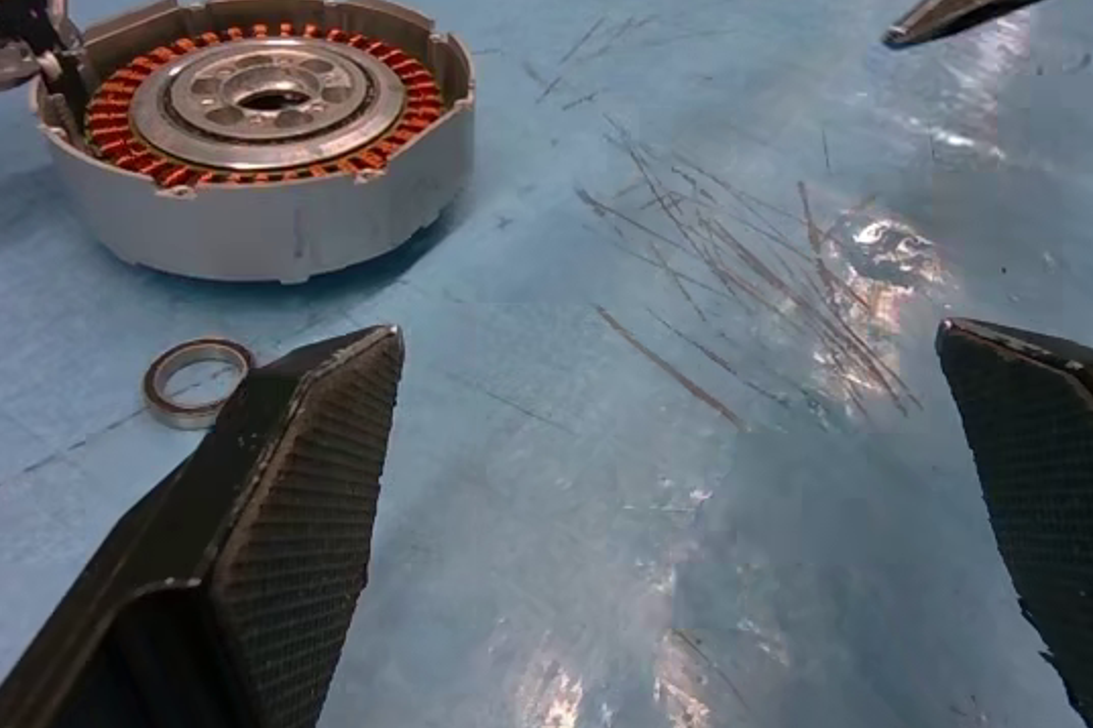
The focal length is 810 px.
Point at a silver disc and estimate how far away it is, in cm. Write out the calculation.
Location: (269, 102)
Edge pixels: (133, 103), (401, 103)
Apparent size = 401 - 133 = 268 px
Actual size ≈ 5.9 cm
Distance = focal length × actual size / apparent size = 810 × 5.9 / 268 = 17.8 cm
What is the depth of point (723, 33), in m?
0.32
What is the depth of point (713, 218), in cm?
21.8
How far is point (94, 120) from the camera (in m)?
0.18
